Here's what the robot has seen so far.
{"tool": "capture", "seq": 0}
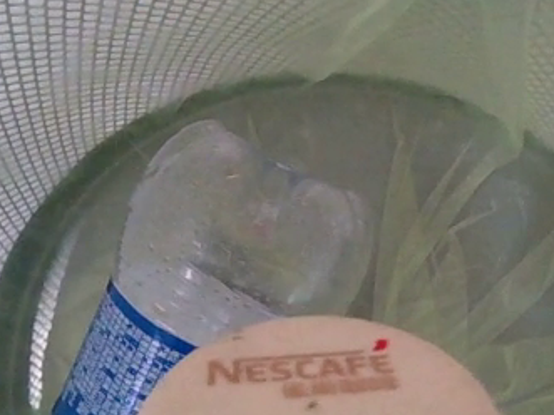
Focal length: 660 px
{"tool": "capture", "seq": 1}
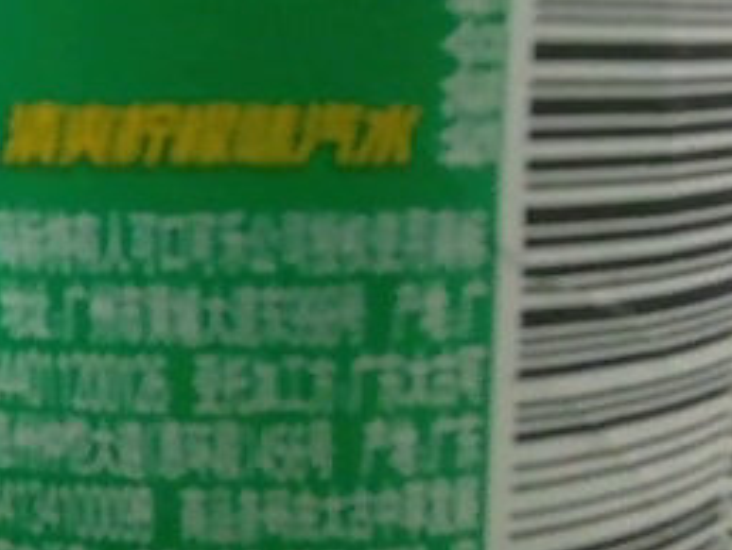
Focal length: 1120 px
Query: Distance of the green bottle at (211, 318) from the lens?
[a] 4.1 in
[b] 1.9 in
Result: [b]
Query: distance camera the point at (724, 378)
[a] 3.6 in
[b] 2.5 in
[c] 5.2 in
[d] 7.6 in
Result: [b]
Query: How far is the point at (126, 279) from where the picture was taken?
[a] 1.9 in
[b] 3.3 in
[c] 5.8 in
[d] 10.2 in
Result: [a]
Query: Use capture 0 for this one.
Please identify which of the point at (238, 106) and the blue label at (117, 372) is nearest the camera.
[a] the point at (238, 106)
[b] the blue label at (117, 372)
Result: [b]
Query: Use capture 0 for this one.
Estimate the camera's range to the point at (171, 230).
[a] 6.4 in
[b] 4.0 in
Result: [a]
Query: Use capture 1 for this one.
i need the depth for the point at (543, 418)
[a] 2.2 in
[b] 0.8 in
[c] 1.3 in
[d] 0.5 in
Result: [a]
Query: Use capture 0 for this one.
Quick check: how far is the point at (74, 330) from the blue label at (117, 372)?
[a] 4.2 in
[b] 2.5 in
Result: [b]
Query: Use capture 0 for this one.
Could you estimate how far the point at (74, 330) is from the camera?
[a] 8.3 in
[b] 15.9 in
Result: [a]
